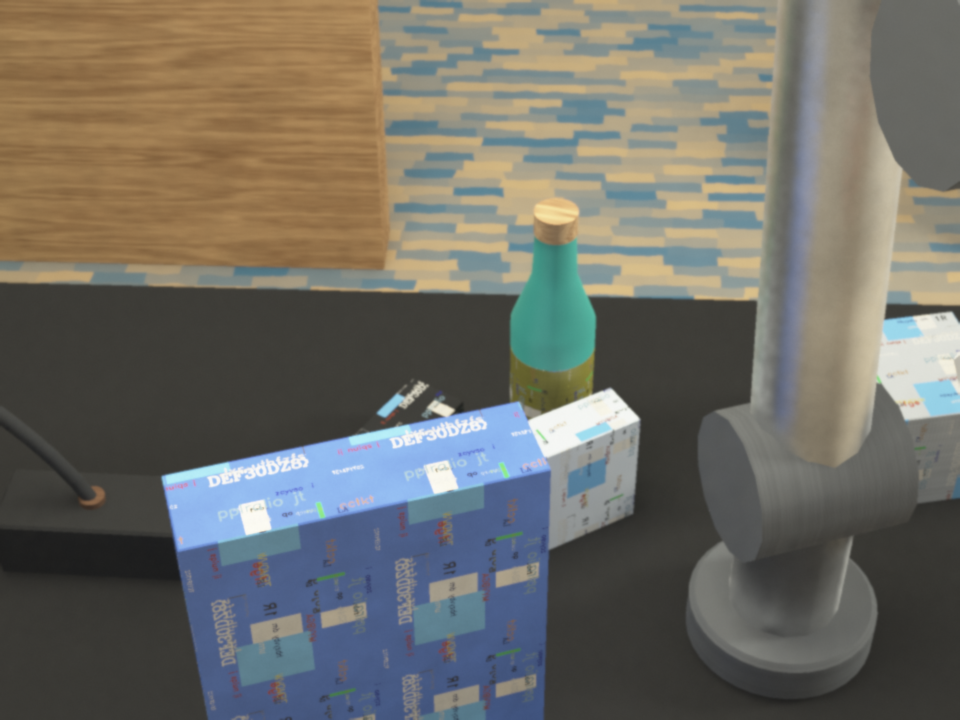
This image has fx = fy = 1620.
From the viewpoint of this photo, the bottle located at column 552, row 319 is 111.6 cm away.
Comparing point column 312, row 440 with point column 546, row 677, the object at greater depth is point column 312, row 440.
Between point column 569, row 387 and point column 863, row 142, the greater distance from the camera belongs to point column 569, row 387.
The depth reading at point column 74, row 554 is 113.3 cm.
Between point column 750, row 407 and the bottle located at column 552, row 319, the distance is 18.6 cm.
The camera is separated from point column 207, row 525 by 77.8 cm.
